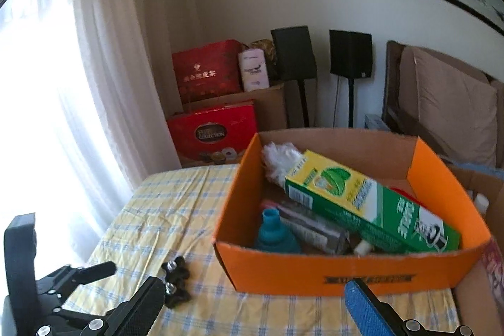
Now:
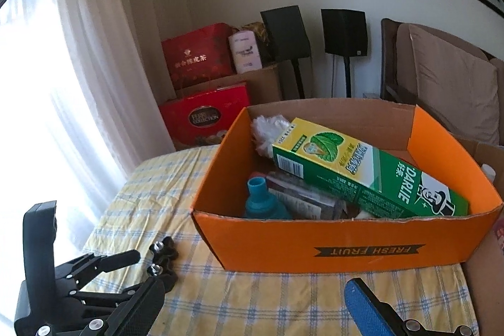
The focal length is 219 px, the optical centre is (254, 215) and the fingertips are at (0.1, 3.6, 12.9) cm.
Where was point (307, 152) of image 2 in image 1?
[317, 186]
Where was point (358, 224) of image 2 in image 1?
[361, 260]
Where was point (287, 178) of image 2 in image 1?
[296, 208]
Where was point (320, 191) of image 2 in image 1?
[326, 221]
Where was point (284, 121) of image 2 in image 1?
[294, 150]
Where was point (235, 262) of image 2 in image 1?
[247, 285]
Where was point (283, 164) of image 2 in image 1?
[294, 195]
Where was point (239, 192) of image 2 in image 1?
[251, 219]
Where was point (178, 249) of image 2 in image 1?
[190, 269]
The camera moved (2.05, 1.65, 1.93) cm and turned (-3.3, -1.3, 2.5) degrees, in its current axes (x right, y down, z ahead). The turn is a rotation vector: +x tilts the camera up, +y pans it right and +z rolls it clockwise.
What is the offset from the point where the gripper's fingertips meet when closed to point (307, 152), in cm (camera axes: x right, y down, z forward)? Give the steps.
Same point in image 1: (317, 186)
Lens distortion: too large to triangulate
Depth ≈ 21.8 cm
Right of the camera ≈ 5.6 cm
Down from the camera ≈ -6.6 cm
From the fingertips = (right, down, depth) - fingertips = (5.6, -6.6, 21.8) - (0.1, 3.6, 12.9) = (5.5, -10.2, 8.9) cm
Between the fingers? no
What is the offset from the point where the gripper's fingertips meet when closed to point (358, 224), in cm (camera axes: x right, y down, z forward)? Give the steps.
Same point in image 1: (361, 260)
Lens distortion: too large to triangulate
Depth ≈ 13.6 cm
Right of the camera ≈ 7.0 cm
Down from the camera ≈ 0.6 cm
From the fingertips = (right, down, depth) - fingertips = (7.0, 0.6, 13.6) - (0.1, 3.6, 12.9) = (6.9, -3.0, 0.7) cm
Between the fingers? no
